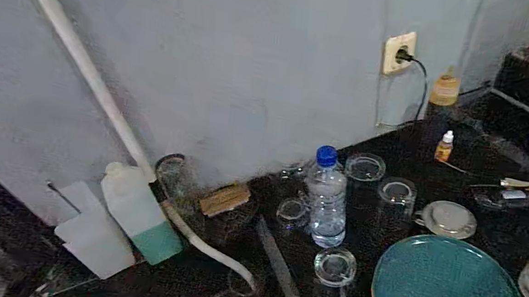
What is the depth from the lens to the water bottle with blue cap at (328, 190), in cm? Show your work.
Edges: (322, 145), (332, 247)
Physical size across the line of sight ≈ 18.0 cm
Size in the image = √((332 − 322)² + (247 − 145)²) = 102 px
Focal length ≈ 320 px
Depth = focal length × physical size / size in the image = 320 × 18.0 / 102 = 56.5 cm
